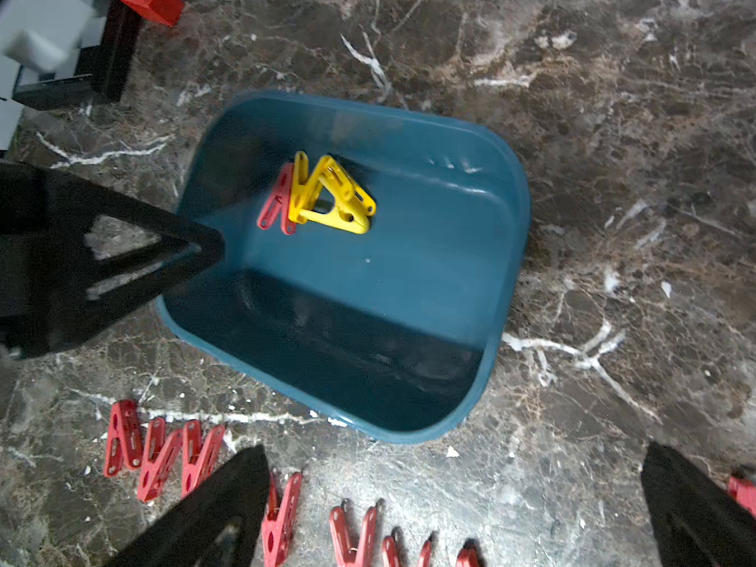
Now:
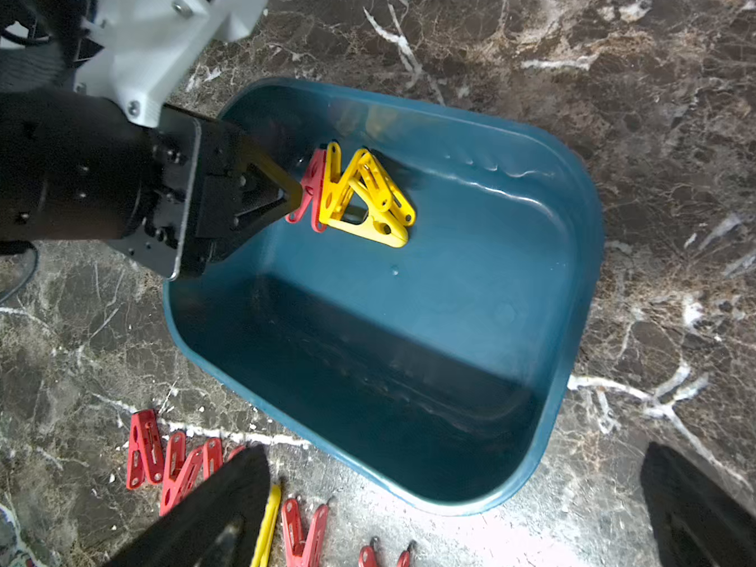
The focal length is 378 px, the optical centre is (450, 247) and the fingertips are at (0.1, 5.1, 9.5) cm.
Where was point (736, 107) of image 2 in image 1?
[642, 115]
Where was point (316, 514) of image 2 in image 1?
[290, 482]
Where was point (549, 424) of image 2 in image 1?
[488, 370]
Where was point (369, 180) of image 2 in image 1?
[333, 179]
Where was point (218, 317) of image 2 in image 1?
[202, 301]
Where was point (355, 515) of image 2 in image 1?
[327, 480]
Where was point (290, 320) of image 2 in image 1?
[269, 308]
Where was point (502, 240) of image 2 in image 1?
[454, 226]
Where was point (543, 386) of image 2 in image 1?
[482, 342]
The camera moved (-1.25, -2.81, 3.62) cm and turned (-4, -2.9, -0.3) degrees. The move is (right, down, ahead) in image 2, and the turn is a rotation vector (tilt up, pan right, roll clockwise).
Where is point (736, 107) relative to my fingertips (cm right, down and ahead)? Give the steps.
In image 1: (642, 115)
Lens distortion: small
With the camera's turn undone = (642, 115) rotated by (4, 2.9, 0.3) degrees = (673, 81)
Disparity in x = 673 - 736 = -63 px
Pixels from centre = 673 - 450 = 223 px
Depth = (focal length × move right - pixels from centre × move ahead) / disparity = (378 × (-1.25) - 223 × 3.62) / (-63) = (-472.5 - 807.26) / (-63) = -1279.76 / (-63) = 20.3 cm
Right of the camera ≈ 15.4 cm
Down from the camera ≈ -7.1 cm
Offset = (right, down, depth) - fingertips = (15.4, -7.1, 20.3) - (0.1, 5.1, 9.5) = (15.3, -12.2, 10.8) cm
Would closing now pinch that exact spot? no
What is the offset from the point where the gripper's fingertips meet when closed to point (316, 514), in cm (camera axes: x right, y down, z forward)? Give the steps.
In image 1: (290, 482)
Lens distortion: small
With the camera's turn undone = (290, 482) rotated by (4, 2.9, 0.3) degrees = (317, 442)
Disparity in y = 442 - 514 = -72 px
Pixels from centre = 442 - 247 = 195 px
Depth = (focal length × move down - pixels from centre × move ahead) / disparity = (378 × (-2.81) - 195 × 3.62) / (-72) = (-1062.18 - 705.9) / (-72) = -1768.08 / (-72) = 24.6 cm
Right of the camera ≈ -8.8 cm
Down from the camera ≈ 16.3 cm
Offset = (right, down, depth) - fingertips = (-8.8, 16.3, 24.6) - (0.1, 5.1, 9.5) = (-8.9, 11.2, 15.1) cm
Would closing now pinch that exact spot? no
